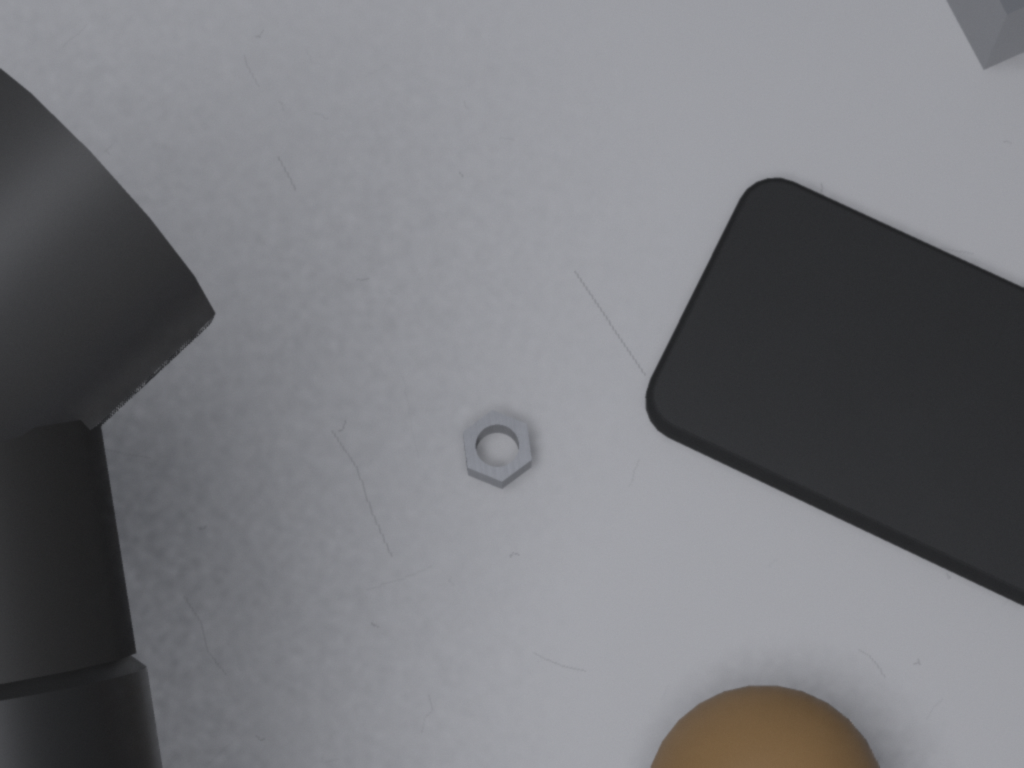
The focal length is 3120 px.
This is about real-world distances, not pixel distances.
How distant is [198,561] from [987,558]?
0.20 meters

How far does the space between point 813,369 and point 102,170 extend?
25.2cm

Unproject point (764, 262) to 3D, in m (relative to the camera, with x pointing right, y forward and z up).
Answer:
(0.064, 0.788, 0.031)

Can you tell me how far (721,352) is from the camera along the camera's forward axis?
78.2cm

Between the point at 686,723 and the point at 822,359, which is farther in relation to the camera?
the point at 822,359

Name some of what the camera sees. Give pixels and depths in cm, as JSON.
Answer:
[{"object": "nut", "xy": [491, 427], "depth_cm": 77.8}]

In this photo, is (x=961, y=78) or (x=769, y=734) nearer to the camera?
(x=769, y=734)

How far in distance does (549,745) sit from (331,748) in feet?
0.17

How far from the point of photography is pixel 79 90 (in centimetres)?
80.8

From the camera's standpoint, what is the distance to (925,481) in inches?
30.45

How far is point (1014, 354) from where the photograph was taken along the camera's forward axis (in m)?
0.78

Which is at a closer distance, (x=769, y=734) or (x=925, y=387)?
(x=769, y=734)

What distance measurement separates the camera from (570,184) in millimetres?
802

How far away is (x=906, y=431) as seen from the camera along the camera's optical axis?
77.7 centimetres

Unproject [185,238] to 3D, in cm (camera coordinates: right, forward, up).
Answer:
(-8.3, 79.8, 3.7)

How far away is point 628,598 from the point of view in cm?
77.4

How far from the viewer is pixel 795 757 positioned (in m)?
0.71

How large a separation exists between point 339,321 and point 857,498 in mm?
138
